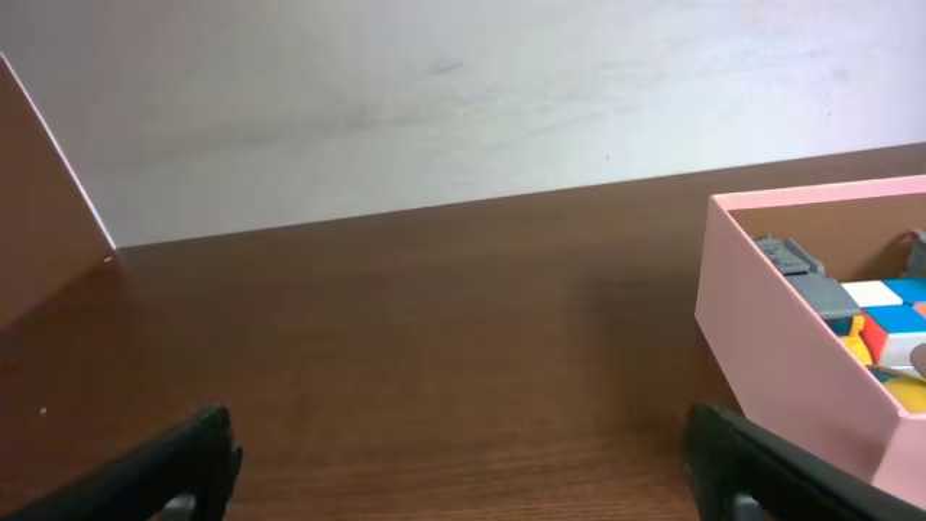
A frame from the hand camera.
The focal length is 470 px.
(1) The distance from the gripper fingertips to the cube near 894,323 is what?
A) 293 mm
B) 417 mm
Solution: A
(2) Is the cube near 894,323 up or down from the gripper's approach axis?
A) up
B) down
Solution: B
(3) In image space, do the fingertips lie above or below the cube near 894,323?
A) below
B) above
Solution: A
